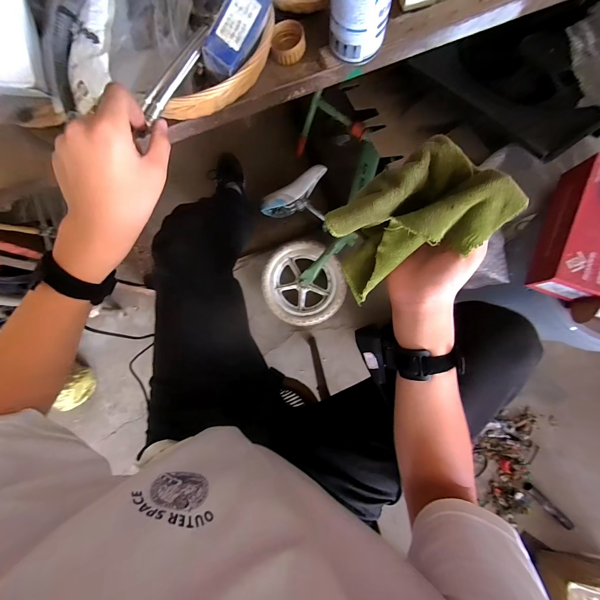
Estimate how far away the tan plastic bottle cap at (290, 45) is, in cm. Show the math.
Opposite edges: (288, 19), (288, 66)
Real span ~ 6.0 cm
Span in the image = 66 - 19 = 47 px
Focal length ~ 290 px
Depth = focal length * real span / span in the image = 290 * 6.0 / 47 = 37.0 cm
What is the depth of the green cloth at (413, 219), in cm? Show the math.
Opposite edges: (349, 286), (507, 174)
Real span ~ 18.3 cm
Span in the image = sqrt((507 - 349)**2 + (286 - 174)**2) = 194 px
Depth = focal length * real span / span in the image = 290 * 18.3 / 194 = 27.4 cm
